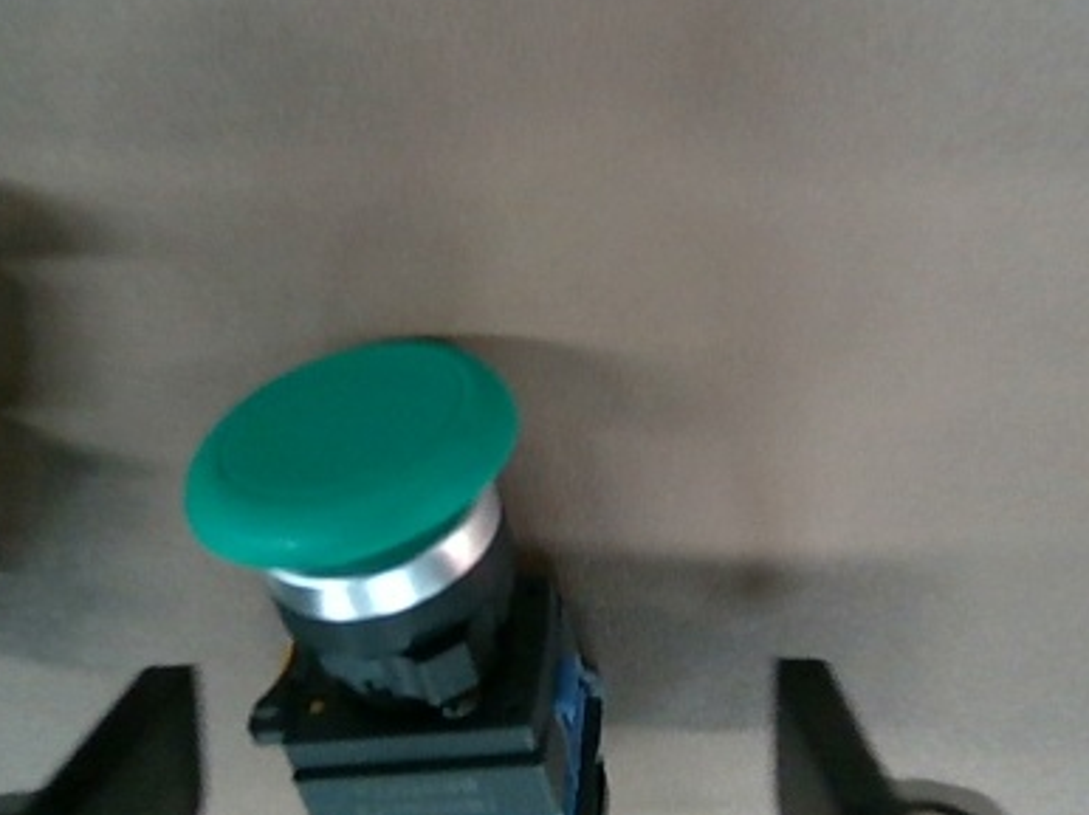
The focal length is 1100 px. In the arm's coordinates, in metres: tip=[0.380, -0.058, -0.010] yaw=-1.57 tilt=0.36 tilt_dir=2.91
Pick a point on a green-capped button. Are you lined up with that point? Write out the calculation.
Green-capped button: pixel (365, 452)
Going straight down, the gripper lands at: (490, 696)
Error right in the picture: about -0.008 m
Error up in the picture: about 0.058 m
Picture right, in the arm's axes = (cos(yaw), sin(yaw)) = (cos(-1.57), sin(-1.57)) = (0.001, -1.000)
Picture up, in the arm's axes = (-sin(yaw), cos(yaw)) = (1.000, 0.001)
Move = error right * picture right + error up * picture up = -0.008 * (0.001, -1.000) + 0.058 * (1.000, 0.001) = (0.058, 0.008) m
Target = tip + move = (0.380, -0.058) + (0.058, 0.008) = (0.438, -0.050) m
Length of the move = sqrt(0.058^2 + 0.008^2) = 0.059 m
Lined up (within 0.02 m)? 0.059 >= 0.02, so no
